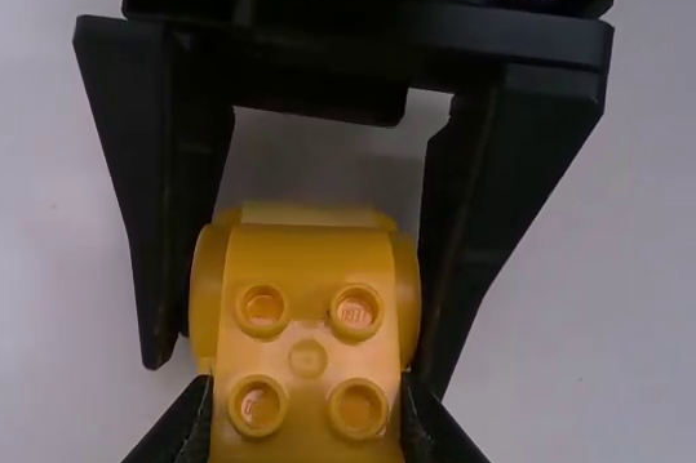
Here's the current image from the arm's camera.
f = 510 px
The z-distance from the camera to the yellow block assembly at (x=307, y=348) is nine centimetres.
